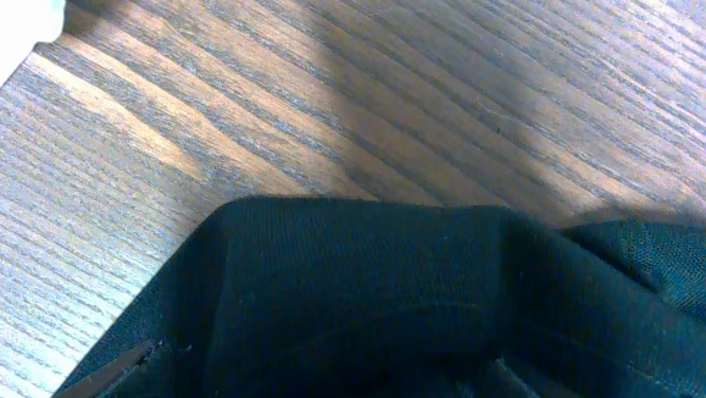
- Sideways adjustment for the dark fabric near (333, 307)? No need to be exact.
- 5 mm to the right
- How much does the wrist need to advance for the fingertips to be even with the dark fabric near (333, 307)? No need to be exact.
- ~15 mm
